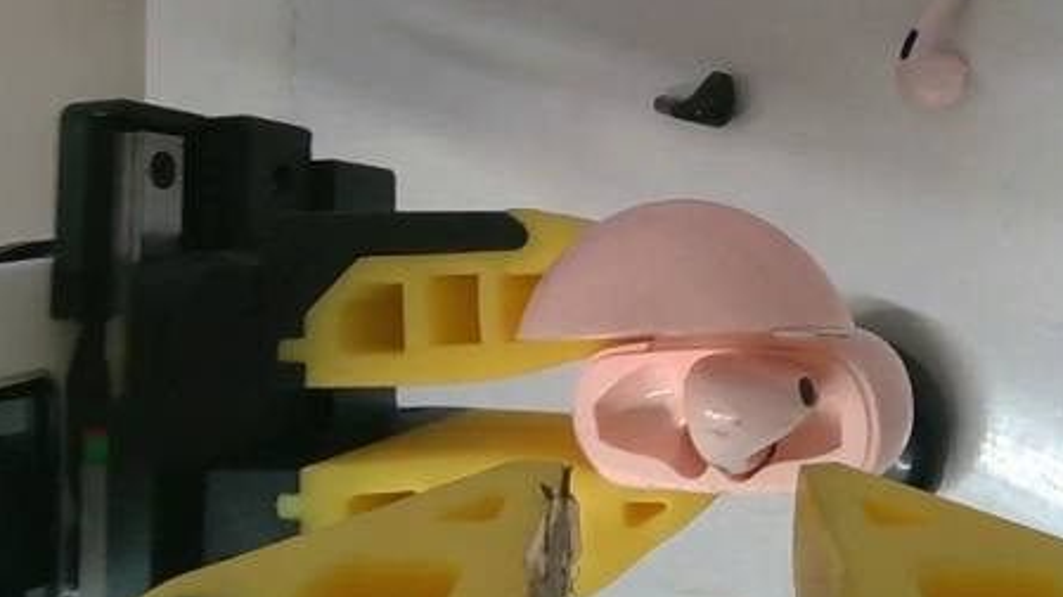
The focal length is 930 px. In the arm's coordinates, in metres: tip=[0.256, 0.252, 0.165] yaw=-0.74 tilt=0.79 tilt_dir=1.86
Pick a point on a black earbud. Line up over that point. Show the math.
Black earbud: pixel (699, 100)
Spot straight below the gripper: (851, 419)
Offset right in the image: about -0.115 m
Offset up in the image: about 0.038 m
Image right, in the arm's axes = (cos(yaw), sin(yaw)) = (cos(-0.74), sin(-0.74)) = (0.738, -0.674)
Image up, in the arm's axes = (-sin(yaw), cos(yaw)) = (0.674, 0.738)
Move = offset right * image right + offset up * image up = -0.115 * (0.738, -0.674) + 0.038 * (0.674, 0.738) = (-0.059, 0.106) m
Target = tip + move = (0.256, 0.252) + (-0.059, 0.106) = (0.197, 0.358) m
Length of the move = sqrt((-0.059)^2 + 0.106^2) = 0.121 m
Lined up to begin with (within 0.02 m)? 0.121 >= 0.02, so no
